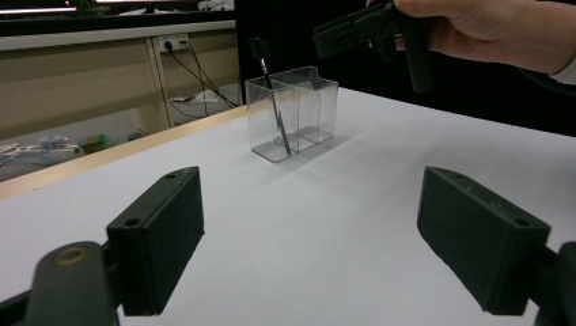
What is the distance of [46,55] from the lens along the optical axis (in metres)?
1.26

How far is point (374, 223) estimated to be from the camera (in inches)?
11.74

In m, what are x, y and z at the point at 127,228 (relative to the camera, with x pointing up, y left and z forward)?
(-0.014, 0.035, 0.064)

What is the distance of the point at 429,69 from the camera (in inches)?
13.04

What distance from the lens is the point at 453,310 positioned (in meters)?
0.22

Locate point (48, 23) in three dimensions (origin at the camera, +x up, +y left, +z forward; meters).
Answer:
(0.423, 0.732, 0.892)

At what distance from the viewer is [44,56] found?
1256mm

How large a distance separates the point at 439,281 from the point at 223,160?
0.29m

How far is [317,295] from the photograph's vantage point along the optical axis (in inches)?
8.97

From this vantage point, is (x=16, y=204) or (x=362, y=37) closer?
(x=362, y=37)

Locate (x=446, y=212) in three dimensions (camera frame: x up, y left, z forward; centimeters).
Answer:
(-1.5, -4.8, 8.9)

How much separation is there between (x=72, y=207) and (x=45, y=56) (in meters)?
1.34

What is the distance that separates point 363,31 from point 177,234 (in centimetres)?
27.6

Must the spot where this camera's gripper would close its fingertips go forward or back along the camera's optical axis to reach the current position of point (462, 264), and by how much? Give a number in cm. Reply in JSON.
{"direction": "back", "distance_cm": 3.1}

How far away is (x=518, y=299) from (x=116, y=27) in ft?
4.38

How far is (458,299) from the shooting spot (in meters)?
0.22

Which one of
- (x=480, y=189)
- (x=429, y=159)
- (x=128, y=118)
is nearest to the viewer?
(x=480, y=189)

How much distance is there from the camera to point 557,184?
0.36 metres

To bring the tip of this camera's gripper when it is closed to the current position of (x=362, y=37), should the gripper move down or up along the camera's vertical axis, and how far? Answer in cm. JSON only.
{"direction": "up", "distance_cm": 13.2}

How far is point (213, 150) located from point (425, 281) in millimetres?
321

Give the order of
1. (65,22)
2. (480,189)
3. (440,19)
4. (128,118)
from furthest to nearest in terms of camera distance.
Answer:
(128,118), (65,22), (440,19), (480,189)

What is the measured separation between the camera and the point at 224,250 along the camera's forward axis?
0.876ft

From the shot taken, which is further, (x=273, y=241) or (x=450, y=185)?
(x=273, y=241)

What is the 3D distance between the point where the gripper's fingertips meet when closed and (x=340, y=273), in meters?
0.16

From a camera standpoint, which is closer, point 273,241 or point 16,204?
point 273,241

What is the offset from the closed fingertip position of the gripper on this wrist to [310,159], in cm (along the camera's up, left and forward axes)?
(1.2, -2.1, 29.5)

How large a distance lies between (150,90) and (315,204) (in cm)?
148.5
